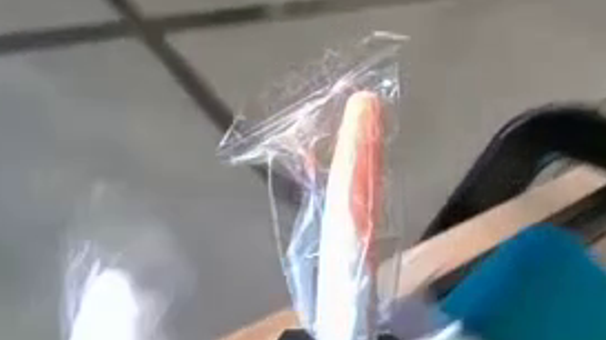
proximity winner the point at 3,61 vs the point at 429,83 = The point at 3,61
